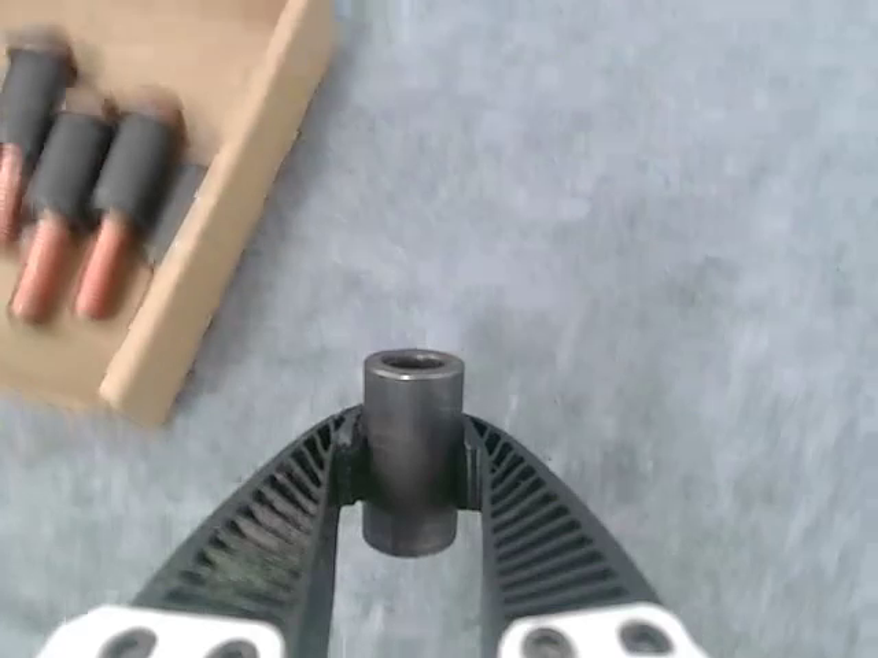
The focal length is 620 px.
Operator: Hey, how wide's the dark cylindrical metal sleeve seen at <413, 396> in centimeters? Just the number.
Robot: 1.7
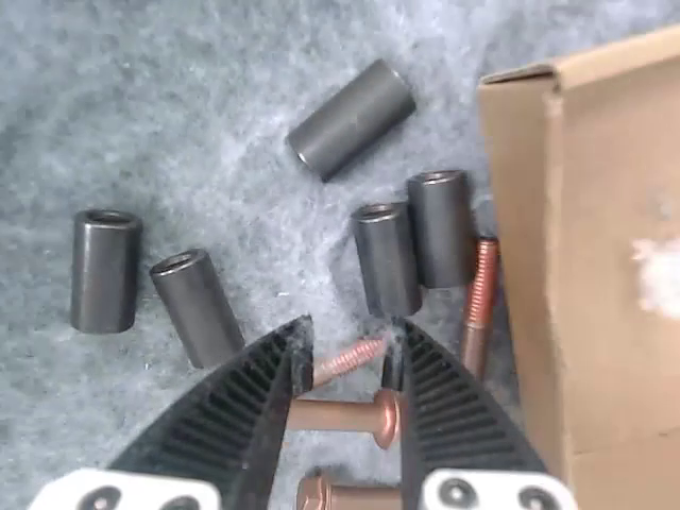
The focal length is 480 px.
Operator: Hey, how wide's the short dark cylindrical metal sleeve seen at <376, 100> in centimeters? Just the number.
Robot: 1.6
